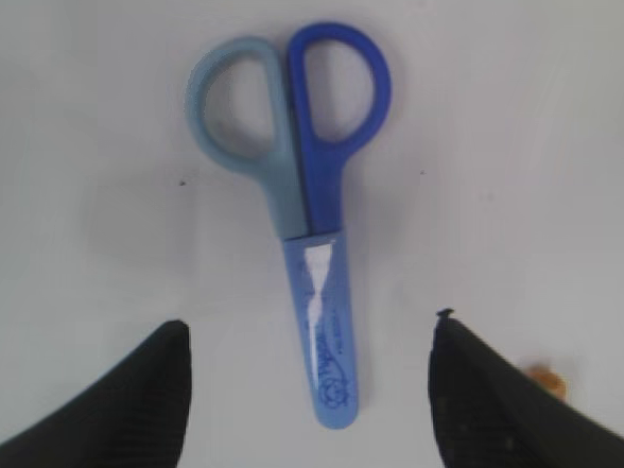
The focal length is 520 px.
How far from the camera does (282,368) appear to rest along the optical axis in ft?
0.552

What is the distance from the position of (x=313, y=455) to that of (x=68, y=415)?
0.387 ft

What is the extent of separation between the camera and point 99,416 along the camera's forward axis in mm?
79

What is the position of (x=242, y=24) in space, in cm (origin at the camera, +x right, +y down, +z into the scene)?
(-1.8, -5.4, 13.3)

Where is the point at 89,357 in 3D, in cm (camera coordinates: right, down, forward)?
(-6.8, 3.8, 16.1)

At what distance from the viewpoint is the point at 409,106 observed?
0.143 metres

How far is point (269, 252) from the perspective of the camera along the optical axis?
0.154 meters

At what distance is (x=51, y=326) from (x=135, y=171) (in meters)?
0.055

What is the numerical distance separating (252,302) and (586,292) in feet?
0.342

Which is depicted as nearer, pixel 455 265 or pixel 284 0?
pixel 284 0

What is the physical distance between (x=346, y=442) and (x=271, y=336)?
48 millimetres

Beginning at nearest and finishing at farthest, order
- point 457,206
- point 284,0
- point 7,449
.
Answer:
1. point 7,449
2. point 284,0
3. point 457,206

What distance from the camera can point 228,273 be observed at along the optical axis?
15.6cm

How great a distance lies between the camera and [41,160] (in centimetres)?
14.0

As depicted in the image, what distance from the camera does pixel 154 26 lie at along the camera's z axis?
0.131m

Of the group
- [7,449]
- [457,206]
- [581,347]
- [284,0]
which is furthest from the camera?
[581,347]

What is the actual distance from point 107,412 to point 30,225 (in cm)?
8.6

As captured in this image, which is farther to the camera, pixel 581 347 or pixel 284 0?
pixel 581 347

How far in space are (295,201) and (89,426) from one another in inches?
3.18

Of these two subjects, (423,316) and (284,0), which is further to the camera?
(423,316)

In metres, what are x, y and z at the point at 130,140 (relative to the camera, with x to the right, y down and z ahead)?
(-0.049, -0.025, 0.140)

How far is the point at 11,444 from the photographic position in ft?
0.238

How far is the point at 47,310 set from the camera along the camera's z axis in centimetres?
15.5
